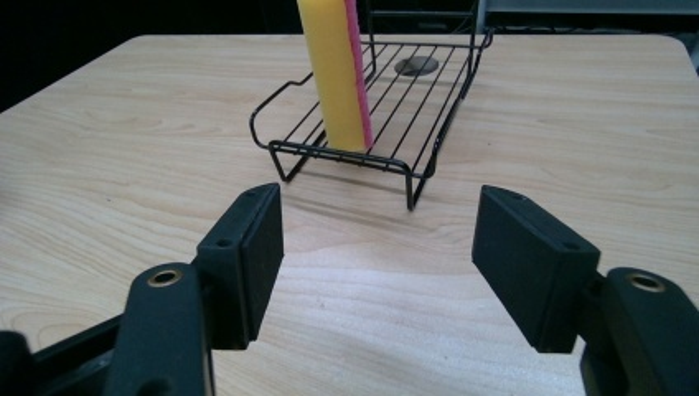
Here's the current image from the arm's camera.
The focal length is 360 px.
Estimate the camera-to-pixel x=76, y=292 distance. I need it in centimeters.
Maybe 25.1 cm.

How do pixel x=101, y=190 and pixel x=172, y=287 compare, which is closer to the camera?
That would be pixel x=172, y=287.

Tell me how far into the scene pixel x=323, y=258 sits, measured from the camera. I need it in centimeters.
The camera is 23.7 cm from pixel x=323, y=258.

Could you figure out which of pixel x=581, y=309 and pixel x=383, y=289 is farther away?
Pixel x=383, y=289, I'd say.

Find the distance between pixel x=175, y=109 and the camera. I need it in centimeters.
About 42.4 cm from the camera.

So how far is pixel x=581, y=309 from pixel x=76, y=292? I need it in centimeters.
I get 30.2 cm.

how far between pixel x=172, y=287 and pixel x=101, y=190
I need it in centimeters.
Around 33.7 cm, point to point.

